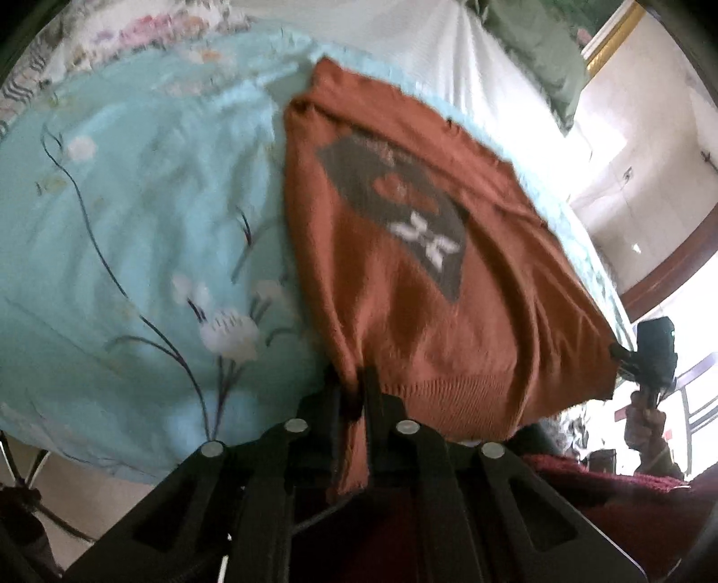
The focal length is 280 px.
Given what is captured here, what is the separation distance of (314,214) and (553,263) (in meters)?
0.313

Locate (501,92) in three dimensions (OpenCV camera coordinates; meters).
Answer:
(0.427, -0.601, 0.542)

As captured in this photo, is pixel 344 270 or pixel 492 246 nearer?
pixel 344 270

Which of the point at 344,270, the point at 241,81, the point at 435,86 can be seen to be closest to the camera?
the point at 344,270

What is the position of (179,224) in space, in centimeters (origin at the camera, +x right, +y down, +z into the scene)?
(-9.5, -4.2, 12.6)

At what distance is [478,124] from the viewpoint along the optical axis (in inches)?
24.92

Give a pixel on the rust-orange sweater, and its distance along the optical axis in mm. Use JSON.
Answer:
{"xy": [404, 278], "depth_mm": 172}

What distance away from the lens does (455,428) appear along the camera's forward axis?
14.4cm

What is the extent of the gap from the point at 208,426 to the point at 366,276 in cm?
11.2

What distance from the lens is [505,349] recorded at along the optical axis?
0.603ft

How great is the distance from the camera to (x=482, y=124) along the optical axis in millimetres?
634

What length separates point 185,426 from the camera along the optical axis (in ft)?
0.309

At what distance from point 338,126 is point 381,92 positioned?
232 millimetres

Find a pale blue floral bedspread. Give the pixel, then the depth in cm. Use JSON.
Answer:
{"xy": [135, 224], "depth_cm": 11.2}

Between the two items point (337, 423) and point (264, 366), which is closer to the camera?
point (337, 423)

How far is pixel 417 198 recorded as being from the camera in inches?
9.10

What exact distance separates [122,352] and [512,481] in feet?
0.500

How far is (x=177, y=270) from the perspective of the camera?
0.380 feet

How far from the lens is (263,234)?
0.151 metres
